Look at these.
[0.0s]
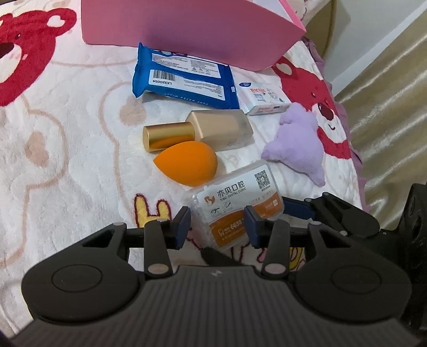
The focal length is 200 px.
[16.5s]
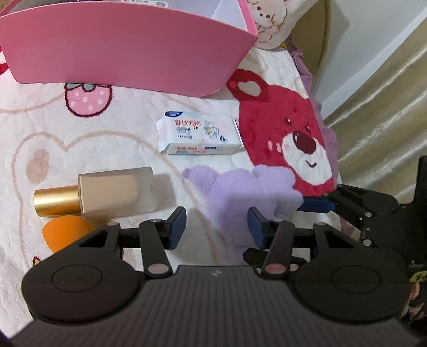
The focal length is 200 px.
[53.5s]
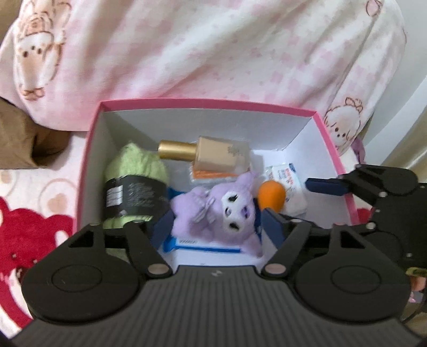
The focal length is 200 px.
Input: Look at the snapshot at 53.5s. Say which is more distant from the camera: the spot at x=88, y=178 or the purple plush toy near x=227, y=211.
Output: purple plush toy near x=227, y=211
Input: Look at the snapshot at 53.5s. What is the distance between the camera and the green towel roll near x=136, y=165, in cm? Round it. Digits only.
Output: 20
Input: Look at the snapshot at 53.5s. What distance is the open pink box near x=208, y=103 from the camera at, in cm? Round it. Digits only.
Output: 22
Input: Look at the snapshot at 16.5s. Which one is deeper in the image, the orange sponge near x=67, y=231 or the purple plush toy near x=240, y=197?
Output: purple plush toy
